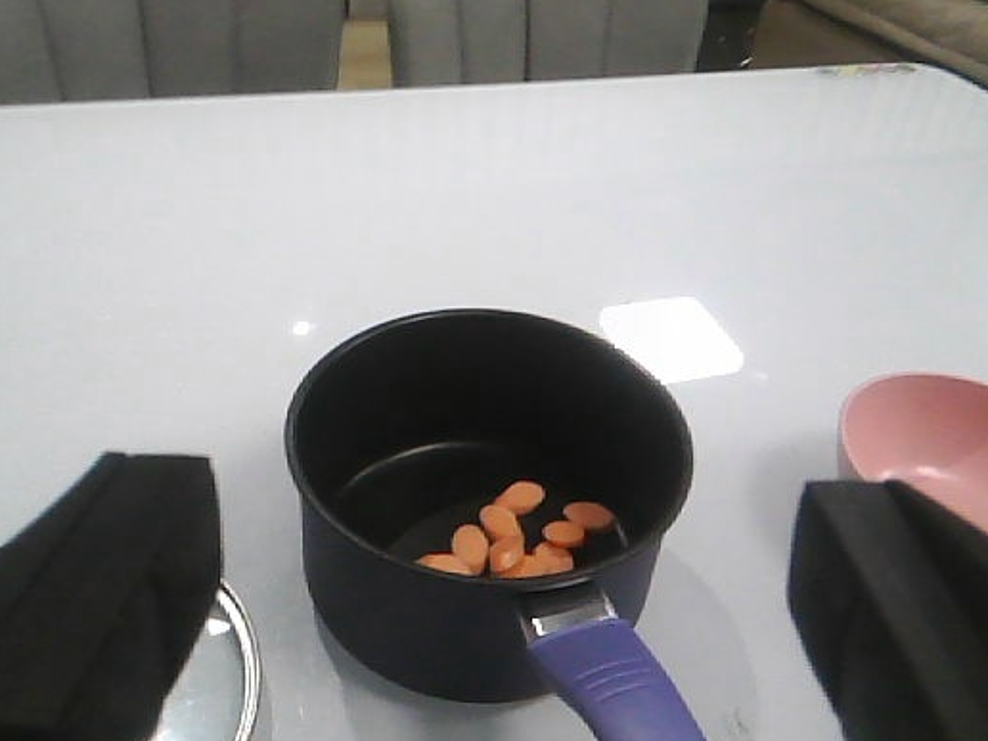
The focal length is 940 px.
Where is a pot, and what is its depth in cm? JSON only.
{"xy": [441, 408], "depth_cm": 48.5}
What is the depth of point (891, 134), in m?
0.93
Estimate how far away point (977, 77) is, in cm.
147.7
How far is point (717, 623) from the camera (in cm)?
42.6
